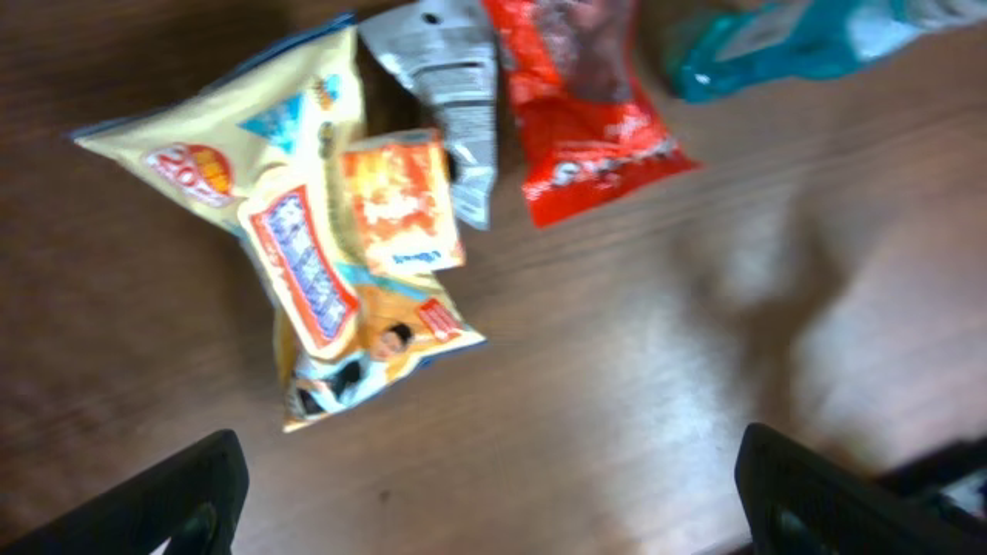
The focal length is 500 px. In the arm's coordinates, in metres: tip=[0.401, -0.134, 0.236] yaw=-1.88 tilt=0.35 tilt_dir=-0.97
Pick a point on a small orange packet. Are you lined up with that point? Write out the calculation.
Small orange packet: pixel (395, 170)
Going straight down, the gripper lands at: (416, 272)
Error right in the image ≈ -0.011 m
Error up in the image ≈ 0.057 m
Image right, in the arm's axes = (cos(yaw), sin(yaw)) = (cos(-1.88), sin(-1.88)) = (-0.304, -0.953)
Image up, in the arm's axes = (-sin(yaw), cos(yaw)) = (0.953, -0.304)
Move = error right · image right + error up · image up = -0.011 · (-0.304, -0.953) + 0.057 · (0.953, -0.304) = (0.058, -0.007) m
New position = tip + move = (0.401, -0.134) + (0.058, -0.007) = (0.459, -0.141) m
Length of the move = √(0.058² + (-0.007)²) = 0.058 m
Lined up (within 0.02 m)? 0.058 ≥ 0.02, so no
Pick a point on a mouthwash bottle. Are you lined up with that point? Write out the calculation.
Mouthwash bottle: pixel (813, 39)
Going straight down, the gripper lands at: (416, 272)
Error right in the image ≈ 0.180 m
Error up in the image ≈ 0.119 m
Image right, in the arm's axes = (cos(yaw), sin(yaw)) = (cos(-1.88), sin(-1.88)) = (-0.304, -0.953)
Image up, in the arm's axes = (-sin(yaw), cos(yaw)) = (0.953, -0.304)
Move = error right · image right + error up · image up = 0.180 · (-0.304, -0.953) + 0.119 · (0.953, -0.304) = (0.059, -0.208) m
New position = tip + move = (0.401, -0.134) + (0.059, -0.208) = (0.460, -0.342) m
Length of the move = √(0.059² + (-0.208)²) = 0.216 m
Lined up (within 0.02 m)? 0.216 ≥ 0.02, so no
